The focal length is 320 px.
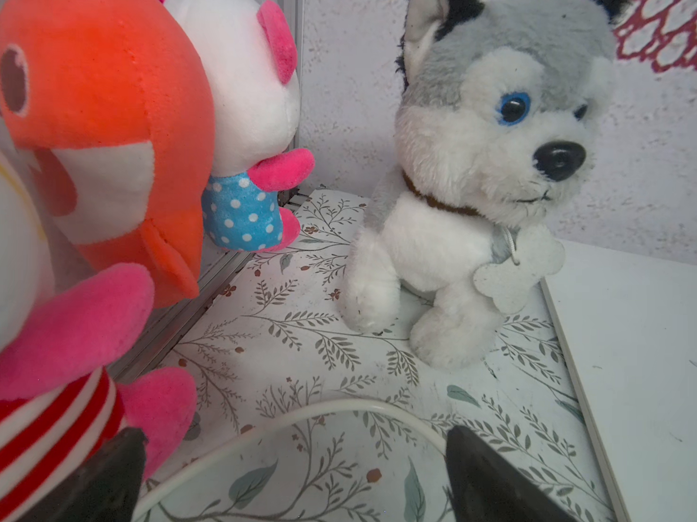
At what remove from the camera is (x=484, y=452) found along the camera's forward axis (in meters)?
0.086

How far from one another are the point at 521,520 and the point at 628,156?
16.13 inches

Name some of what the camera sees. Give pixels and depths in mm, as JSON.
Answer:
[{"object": "husky", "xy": [485, 179], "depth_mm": 166}]

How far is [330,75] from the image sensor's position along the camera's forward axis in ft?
1.315

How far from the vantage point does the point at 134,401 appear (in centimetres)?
12.7

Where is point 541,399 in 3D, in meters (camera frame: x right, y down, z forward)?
(0.132, 0.091, 0.244)

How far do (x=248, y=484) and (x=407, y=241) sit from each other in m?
0.168

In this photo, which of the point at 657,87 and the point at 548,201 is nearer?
the point at 548,201

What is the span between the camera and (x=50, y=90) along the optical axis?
0.330 ft

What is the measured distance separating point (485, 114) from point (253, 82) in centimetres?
12.9

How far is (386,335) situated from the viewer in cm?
26.7

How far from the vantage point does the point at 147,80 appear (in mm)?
115

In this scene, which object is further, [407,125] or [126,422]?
[407,125]

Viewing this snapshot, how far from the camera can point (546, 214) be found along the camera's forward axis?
0.559 ft

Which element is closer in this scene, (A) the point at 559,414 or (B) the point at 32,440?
(B) the point at 32,440

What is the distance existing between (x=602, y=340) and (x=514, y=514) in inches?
9.98

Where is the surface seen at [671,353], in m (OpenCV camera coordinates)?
(0.234, 0.064, 0.272)

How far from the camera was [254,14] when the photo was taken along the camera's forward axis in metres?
0.177
